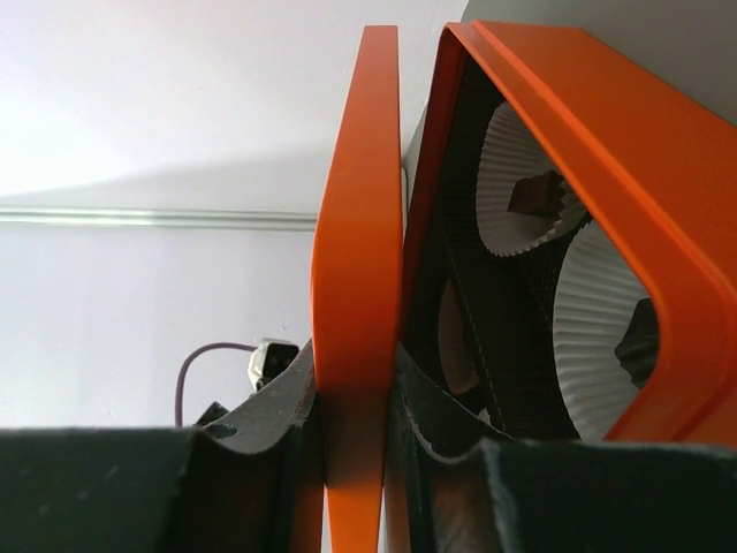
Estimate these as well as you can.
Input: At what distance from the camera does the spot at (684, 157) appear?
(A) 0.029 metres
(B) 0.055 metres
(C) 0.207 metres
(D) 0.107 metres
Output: (D) 0.107 metres
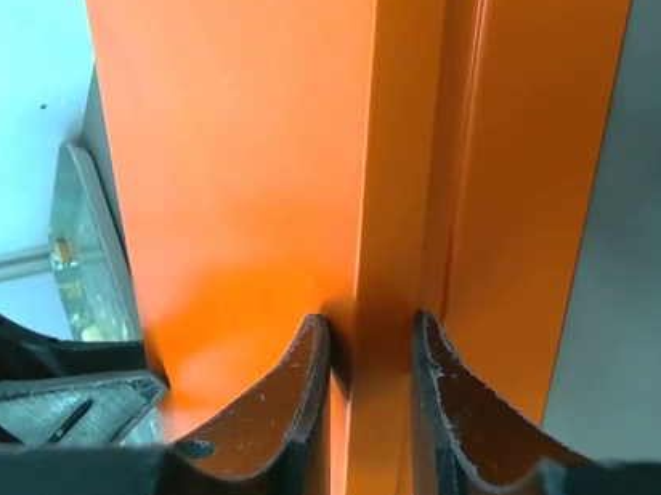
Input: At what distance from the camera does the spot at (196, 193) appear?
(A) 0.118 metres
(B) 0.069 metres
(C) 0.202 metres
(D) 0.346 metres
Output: (C) 0.202 metres
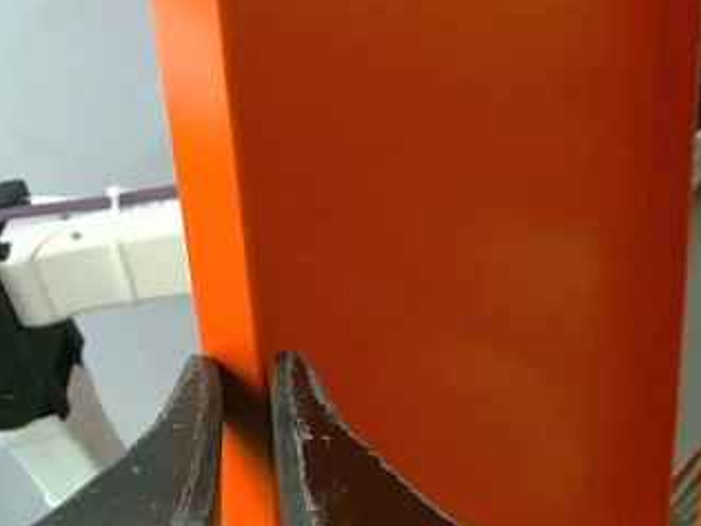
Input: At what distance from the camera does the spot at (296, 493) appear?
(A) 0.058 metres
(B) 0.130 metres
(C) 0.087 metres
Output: (C) 0.087 metres
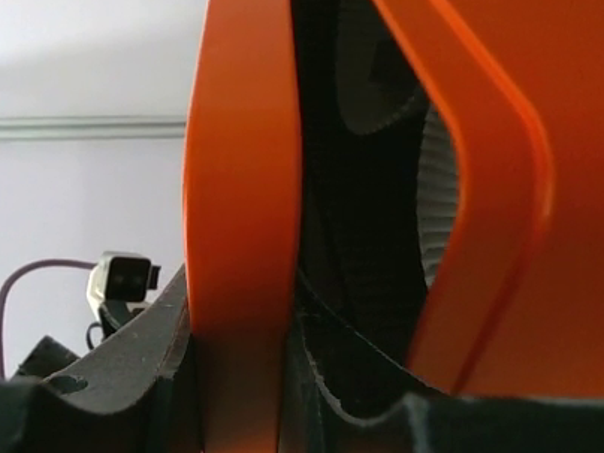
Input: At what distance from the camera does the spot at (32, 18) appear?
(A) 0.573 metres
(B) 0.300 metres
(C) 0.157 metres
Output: (A) 0.573 metres
